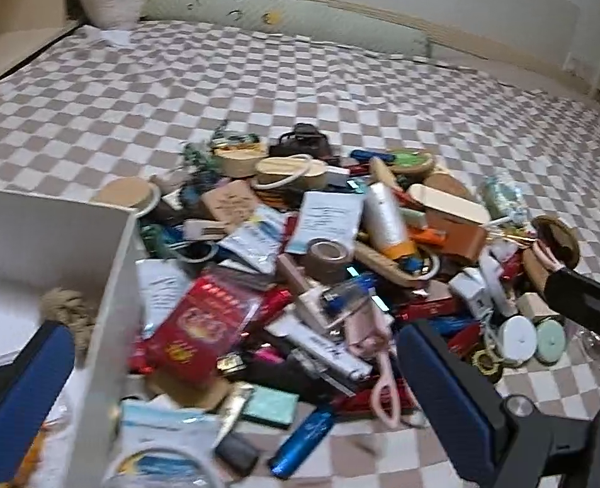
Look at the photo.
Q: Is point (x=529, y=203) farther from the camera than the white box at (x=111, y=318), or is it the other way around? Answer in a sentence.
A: Between point (x=529, y=203) and the white box at (x=111, y=318), the one lying at greater depth is point (x=529, y=203).
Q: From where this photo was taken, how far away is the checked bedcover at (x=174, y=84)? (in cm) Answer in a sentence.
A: The range from the camera to the checked bedcover at (x=174, y=84) is 65.3 centimetres.
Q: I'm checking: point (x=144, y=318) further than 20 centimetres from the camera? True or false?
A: true
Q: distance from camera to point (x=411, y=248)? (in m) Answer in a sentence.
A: Seen from the camera, point (x=411, y=248) lies at a depth of 0.428 metres.
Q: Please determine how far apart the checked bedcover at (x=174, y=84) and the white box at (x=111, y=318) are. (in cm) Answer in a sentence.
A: The straight-line distance between the checked bedcover at (x=174, y=84) and the white box at (x=111, y=318) is 57.9 centimetres.
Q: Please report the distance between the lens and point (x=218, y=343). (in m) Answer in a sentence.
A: Point (x=218, y=343) is at a depth of 0.275 metres.
